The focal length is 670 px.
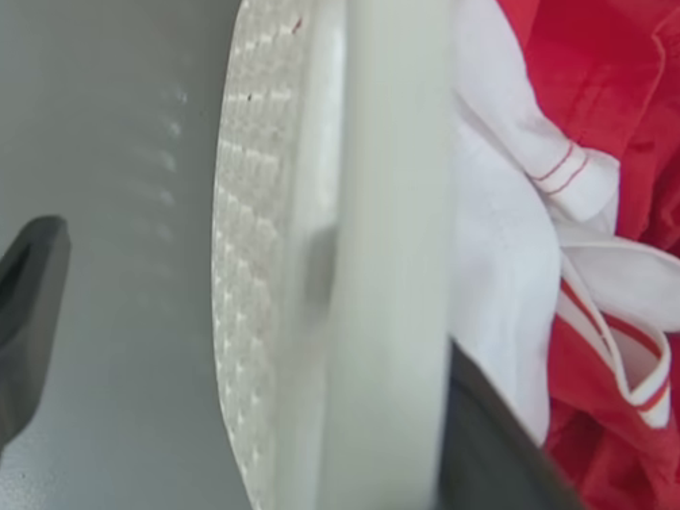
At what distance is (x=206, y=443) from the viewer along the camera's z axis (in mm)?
245

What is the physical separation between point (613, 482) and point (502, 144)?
103 mm

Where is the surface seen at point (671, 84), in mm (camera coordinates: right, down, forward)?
(93, -50, 212)

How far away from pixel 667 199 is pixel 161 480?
193 mm

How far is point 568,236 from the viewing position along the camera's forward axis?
0.182m

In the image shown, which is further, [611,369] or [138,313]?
[138,313]

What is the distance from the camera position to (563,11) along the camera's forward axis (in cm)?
18.3

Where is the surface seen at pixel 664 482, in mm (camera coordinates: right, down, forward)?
(77, 55, 187)

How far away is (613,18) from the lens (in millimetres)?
180

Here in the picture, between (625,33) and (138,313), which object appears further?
(138,313)

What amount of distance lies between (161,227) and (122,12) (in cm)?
7.2

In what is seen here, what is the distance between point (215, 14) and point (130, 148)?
5.2cm

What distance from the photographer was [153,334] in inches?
8.93

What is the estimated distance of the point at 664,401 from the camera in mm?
173

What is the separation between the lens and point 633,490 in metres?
0.210

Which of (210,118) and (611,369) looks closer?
(611,369)

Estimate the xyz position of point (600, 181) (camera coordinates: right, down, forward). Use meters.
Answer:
(0.062, -0.019, 0.181)

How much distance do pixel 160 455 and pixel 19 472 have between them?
0.050 meters

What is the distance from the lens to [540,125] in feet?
0.576

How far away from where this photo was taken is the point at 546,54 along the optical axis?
18.4 cm

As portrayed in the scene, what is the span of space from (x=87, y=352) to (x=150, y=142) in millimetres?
75
